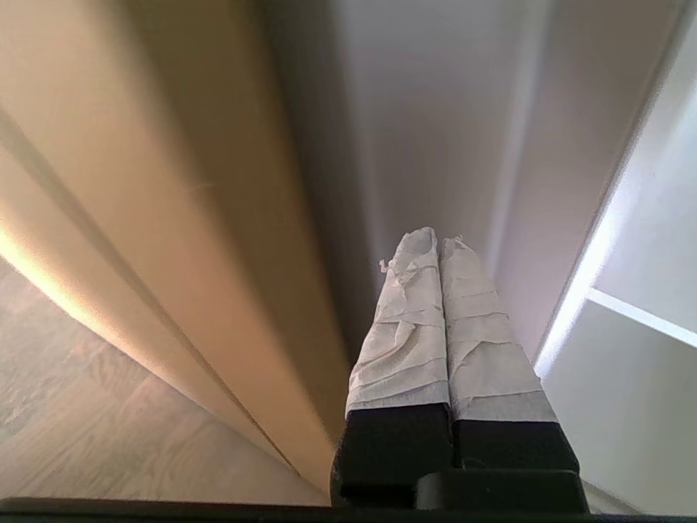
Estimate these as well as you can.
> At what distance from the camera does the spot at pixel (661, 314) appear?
15.6 in
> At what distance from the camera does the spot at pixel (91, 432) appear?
37.1 in
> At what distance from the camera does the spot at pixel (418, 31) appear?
8.0 in
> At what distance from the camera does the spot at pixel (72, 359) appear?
40.7 in
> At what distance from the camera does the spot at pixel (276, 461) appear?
34.1 in
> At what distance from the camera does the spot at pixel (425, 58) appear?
8.3 in
